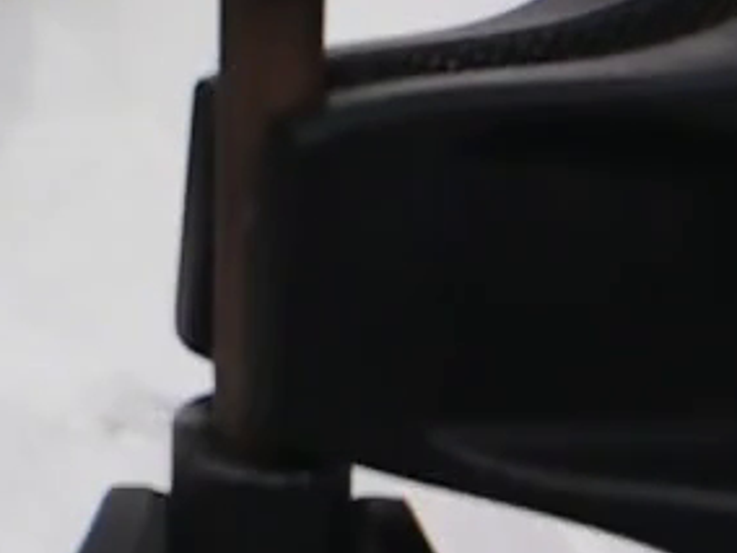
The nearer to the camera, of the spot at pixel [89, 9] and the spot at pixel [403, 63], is the spot at pixel [403, 63].
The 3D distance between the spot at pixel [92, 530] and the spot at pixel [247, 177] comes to 33 millimeters.
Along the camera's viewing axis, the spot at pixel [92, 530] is 106 millimeters out.
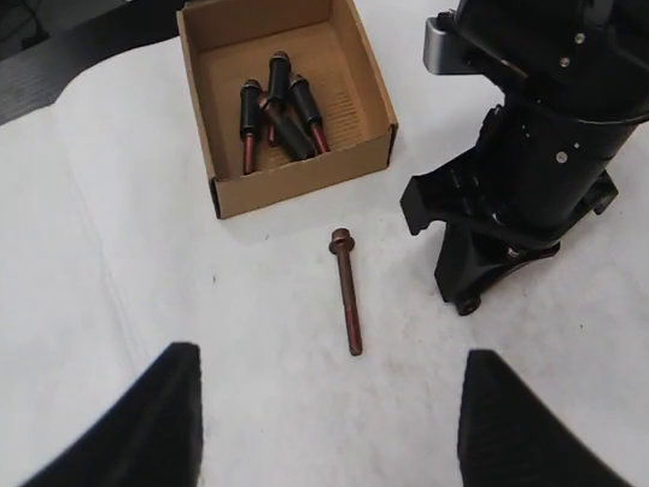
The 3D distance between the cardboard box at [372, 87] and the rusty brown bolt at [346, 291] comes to 149 millimeters.
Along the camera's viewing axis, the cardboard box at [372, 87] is 420 millimeters out.
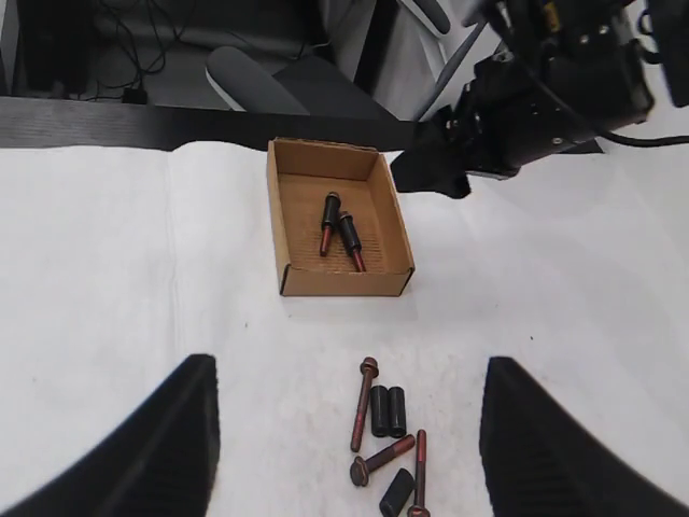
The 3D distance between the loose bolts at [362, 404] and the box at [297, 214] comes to 199 millimeters.
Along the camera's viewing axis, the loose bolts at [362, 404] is 425 millimeters out.
